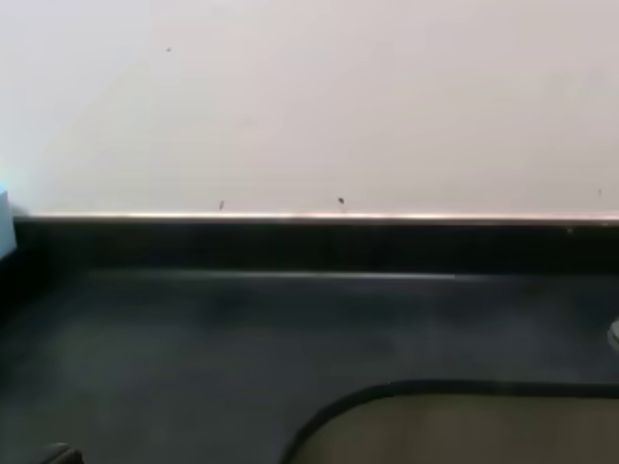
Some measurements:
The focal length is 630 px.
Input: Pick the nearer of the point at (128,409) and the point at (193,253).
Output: the point at (128,409)
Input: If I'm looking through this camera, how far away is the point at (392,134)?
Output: 47.0 cm
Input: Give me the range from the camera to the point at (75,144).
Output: 52.6 cm
